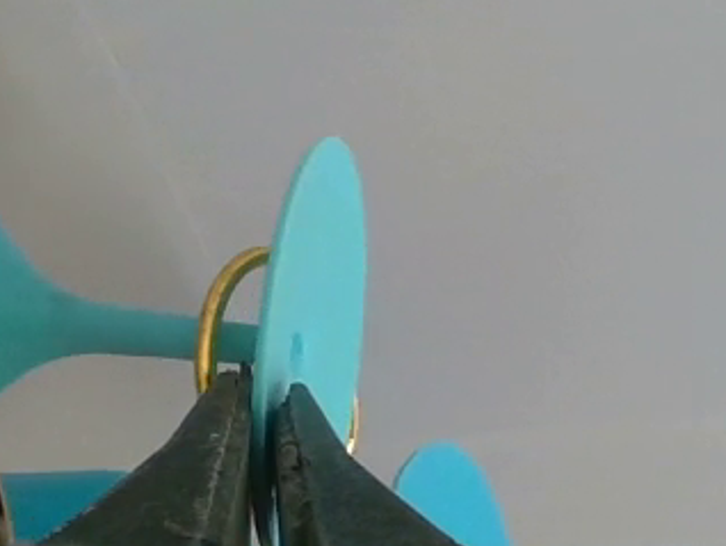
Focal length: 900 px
I'm wondering how far the point at [144, 197] is from the point at [505, 446]. In centimeters, please. Tell me briefly. Answer: Around 16.4 centimetres.
Which has the larger distance to the camera, the point at [715, 17] or the point at [144, 197]? Answer in a sentence. Answer: It would be the point at [144, 197].
Distance of the point at [76, 151] from camera < 10 centimetres? Answer: No.
At what distance from the camera does the point at [640, 28] appear (centimeters)? Tell me briefly. Answer: Depth: 25.2 centimetres.
Now determine: the point at [505, 446] or the point at [526, 97], which is farther from the camera? Tell me briefly. Answer: the point at [505, 446]
I'd like the distance from the camera to the point at [188, 284]. In centimeters, please. Tell me briefly. Answer: Somewhere near 34.3 centimetres.
how far the point at [188, 284] from the point at [526, 97]
In centimeters, please. Answer in a sentence. Answer: That's roughly 14.7 centimetres.
How far apart, point to point, are the point at [640, 28] and the point at [715, 17] (centimeters)? Tell me briefly. Answer: Looks like 1.9 centimetres.
